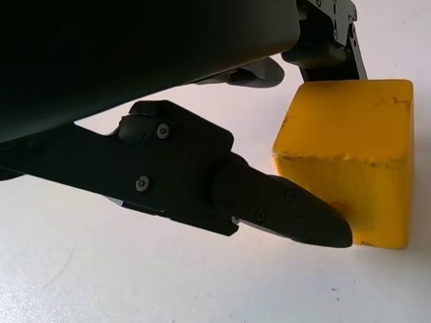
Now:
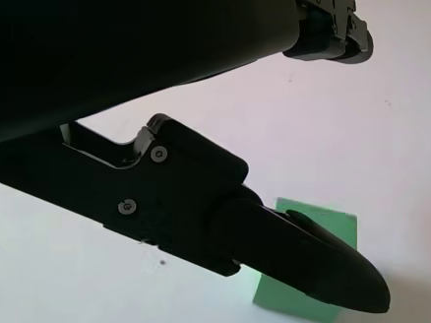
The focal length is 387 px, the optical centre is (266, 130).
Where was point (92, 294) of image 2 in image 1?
out of view
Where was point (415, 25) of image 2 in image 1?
out of view
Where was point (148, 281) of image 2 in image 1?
out of view
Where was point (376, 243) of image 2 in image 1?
out of view
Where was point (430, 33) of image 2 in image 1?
out of view
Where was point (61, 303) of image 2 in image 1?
out of view
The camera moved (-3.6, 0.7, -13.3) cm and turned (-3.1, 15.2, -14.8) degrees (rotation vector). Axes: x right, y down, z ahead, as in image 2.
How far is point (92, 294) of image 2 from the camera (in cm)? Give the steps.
Match in image 1: out of view, so can't triangulate
Estimated depth ≈ 22.3 cm
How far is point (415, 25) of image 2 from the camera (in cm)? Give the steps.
Match in image 1: out of view, so can't triangulate
Estimated depth ≈ 54.6 cm
